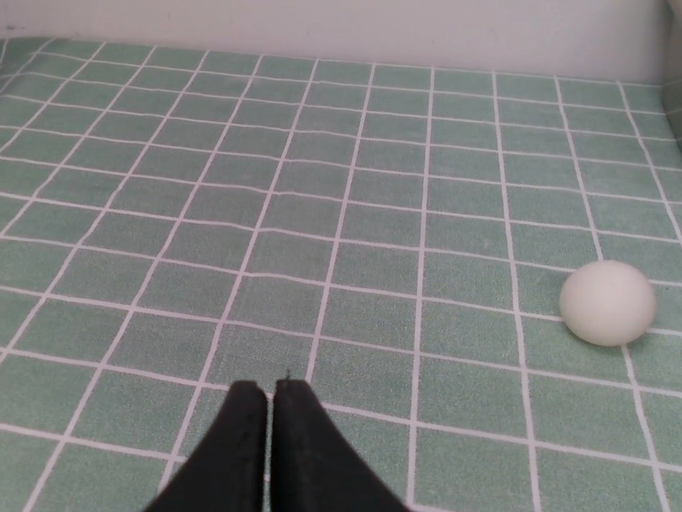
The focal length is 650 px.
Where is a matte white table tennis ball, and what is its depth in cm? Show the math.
Location: (608, 304)
Edges: (608, 260), (608, 345)
Apparent size = 345 - 260 = 85 px
Actual size ≈ 3.8 cm
Distance = focal length * actual size / apparent size = 650 * 3.8 / 85 = 29.1 cm
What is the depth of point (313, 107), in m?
0.457
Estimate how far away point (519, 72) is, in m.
0.495
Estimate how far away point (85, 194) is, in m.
0.382
